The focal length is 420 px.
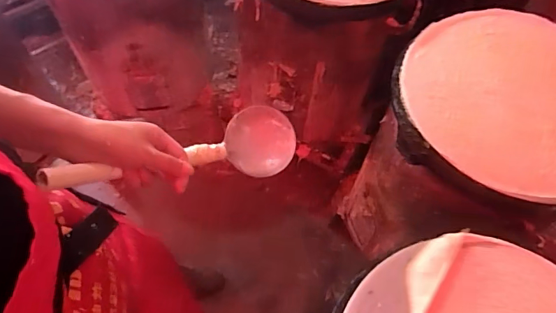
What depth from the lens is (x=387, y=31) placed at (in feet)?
2.960

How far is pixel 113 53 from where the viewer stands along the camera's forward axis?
1017 millimetres

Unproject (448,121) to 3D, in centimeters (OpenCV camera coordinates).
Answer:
(26.5, -5.4, 66.5)

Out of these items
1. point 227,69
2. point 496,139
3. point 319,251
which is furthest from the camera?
point 227,69

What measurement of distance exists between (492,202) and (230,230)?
3.203ft

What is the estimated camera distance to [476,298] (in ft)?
1.748

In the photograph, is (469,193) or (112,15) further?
(112,15)

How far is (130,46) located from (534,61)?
2.727 feet

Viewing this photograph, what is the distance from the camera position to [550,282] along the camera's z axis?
55.0 cm

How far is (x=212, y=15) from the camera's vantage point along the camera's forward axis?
6.215ft

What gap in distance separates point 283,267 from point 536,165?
3.057 feet

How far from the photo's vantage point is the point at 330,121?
3.682ft

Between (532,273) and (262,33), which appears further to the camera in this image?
(262,33)

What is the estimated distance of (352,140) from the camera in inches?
48.18

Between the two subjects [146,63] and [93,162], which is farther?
[146,63]

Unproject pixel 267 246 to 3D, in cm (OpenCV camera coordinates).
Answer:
(-3.6, 31.0, 144.6)

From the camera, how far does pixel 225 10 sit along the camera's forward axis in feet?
6.229

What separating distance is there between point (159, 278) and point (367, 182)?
18.67 inches

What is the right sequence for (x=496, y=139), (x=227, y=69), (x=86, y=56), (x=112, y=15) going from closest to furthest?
(x=496, y=139), (x=112, y=15), (x=86, y=56), (x=227, y=69)

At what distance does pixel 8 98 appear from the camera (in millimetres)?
372

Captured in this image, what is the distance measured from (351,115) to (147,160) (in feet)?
2.506

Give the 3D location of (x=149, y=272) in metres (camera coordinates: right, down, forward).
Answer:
(-0.200, 0.181, 0.649)

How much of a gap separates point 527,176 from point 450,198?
113mm
